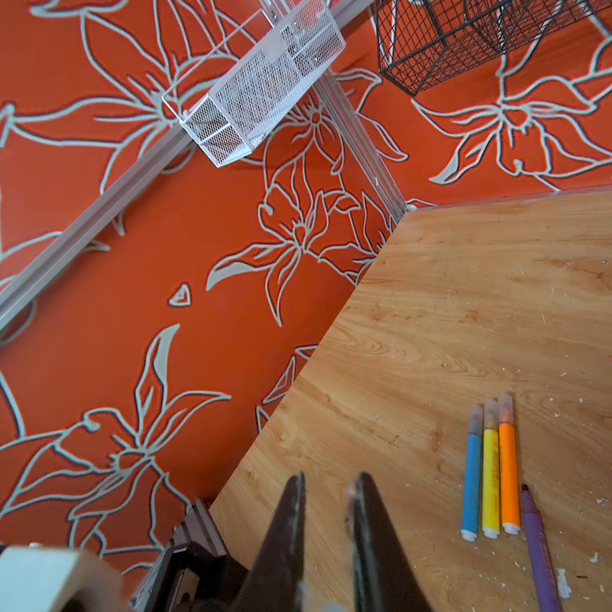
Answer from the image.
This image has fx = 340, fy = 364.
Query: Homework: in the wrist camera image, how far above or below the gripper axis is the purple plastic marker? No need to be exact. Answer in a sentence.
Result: I'd say 9 in down.
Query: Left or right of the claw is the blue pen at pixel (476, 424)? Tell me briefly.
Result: Right for the blue pen at pixel (476, 424).
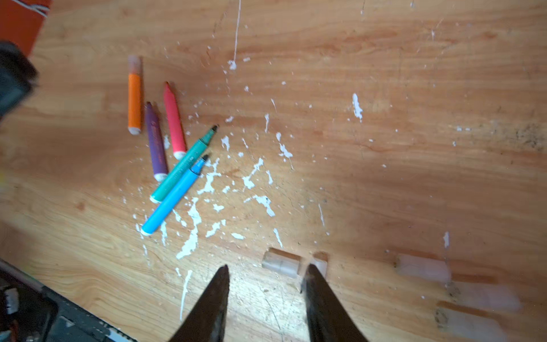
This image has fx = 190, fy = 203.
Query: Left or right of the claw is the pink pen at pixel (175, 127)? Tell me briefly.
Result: Left for the pink pen at pixel (175, 127).
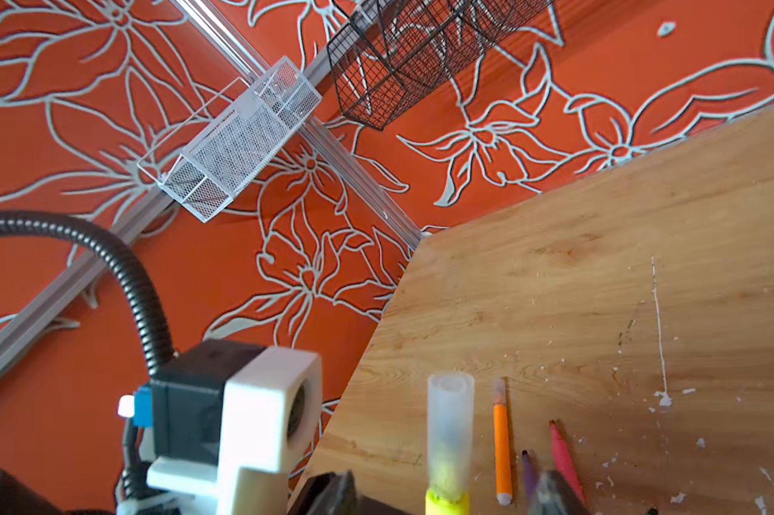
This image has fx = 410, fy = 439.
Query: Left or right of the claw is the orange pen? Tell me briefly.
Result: Right for the orange pen.
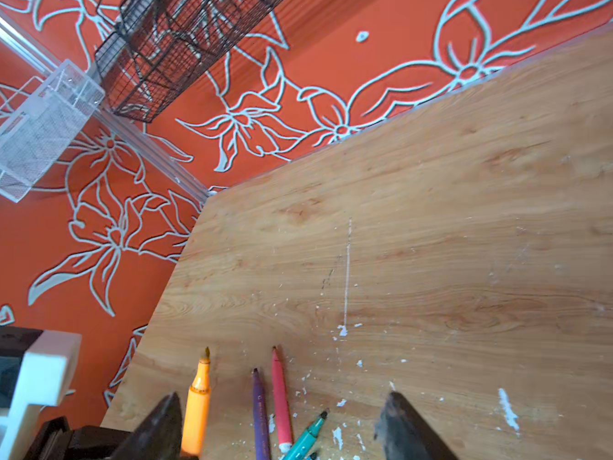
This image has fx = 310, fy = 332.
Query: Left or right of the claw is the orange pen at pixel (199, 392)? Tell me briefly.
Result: Left for the orange pen at pixel (199, 392).
